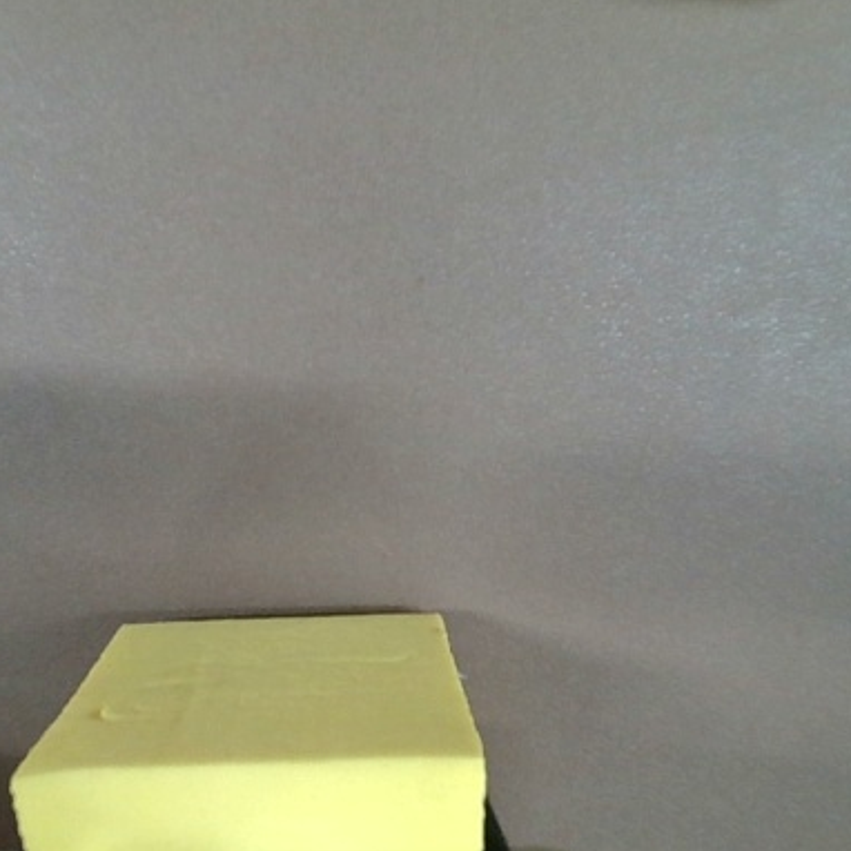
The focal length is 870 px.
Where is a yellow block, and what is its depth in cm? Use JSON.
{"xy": [248, 805], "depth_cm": 10.7}
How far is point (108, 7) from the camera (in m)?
0.164
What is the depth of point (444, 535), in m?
0.173
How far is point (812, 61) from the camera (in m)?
0.158
